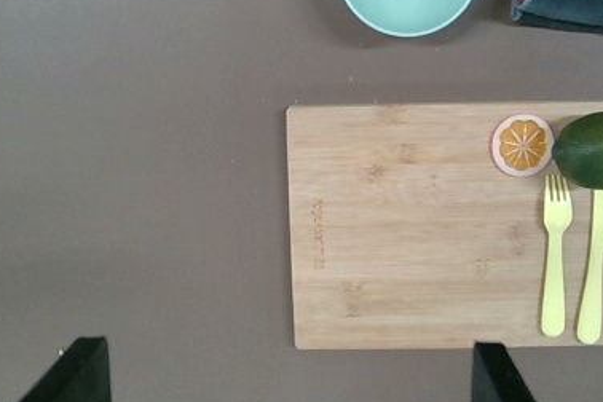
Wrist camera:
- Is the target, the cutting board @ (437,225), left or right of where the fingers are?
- right
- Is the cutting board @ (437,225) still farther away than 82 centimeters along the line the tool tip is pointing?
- no
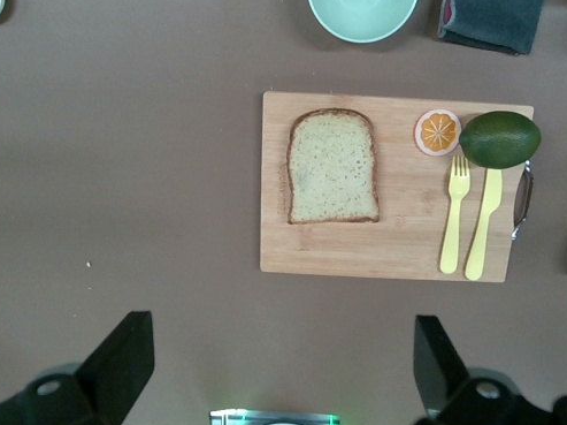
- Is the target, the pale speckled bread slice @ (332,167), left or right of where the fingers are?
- right
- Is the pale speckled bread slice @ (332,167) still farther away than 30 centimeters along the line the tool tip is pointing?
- yes
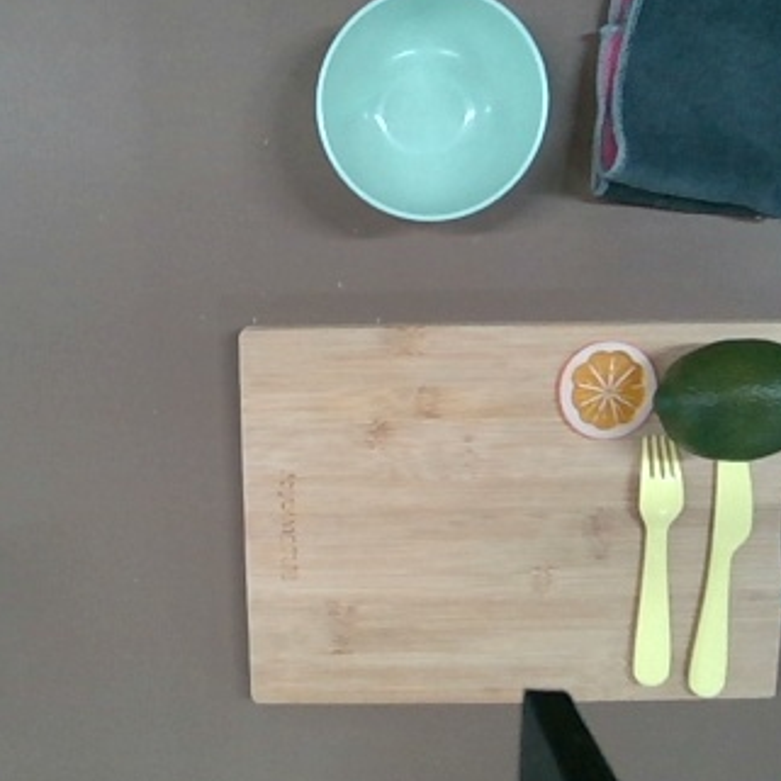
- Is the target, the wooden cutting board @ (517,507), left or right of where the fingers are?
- right
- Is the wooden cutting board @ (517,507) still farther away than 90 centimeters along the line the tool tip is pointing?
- no
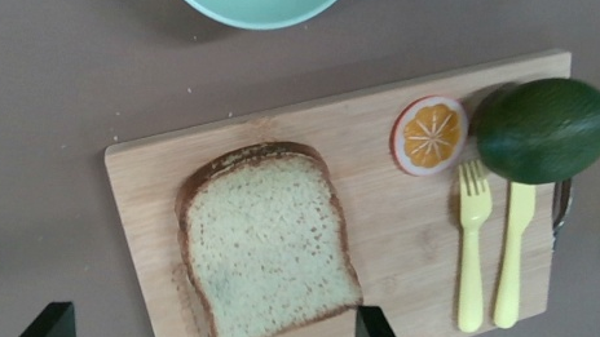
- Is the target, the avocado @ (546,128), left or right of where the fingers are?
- right
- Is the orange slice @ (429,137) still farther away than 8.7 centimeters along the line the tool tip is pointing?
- yes
